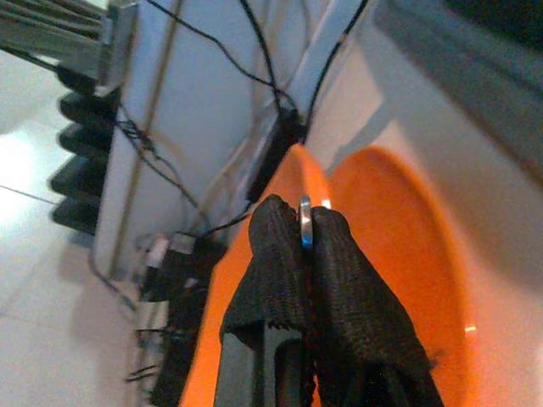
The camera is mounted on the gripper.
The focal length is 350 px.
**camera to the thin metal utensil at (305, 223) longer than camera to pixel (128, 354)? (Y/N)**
N

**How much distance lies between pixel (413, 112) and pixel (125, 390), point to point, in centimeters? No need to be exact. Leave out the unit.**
61

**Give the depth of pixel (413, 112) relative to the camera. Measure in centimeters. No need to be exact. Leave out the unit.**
21

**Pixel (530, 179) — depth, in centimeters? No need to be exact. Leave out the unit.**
12

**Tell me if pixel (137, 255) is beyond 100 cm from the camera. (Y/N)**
N

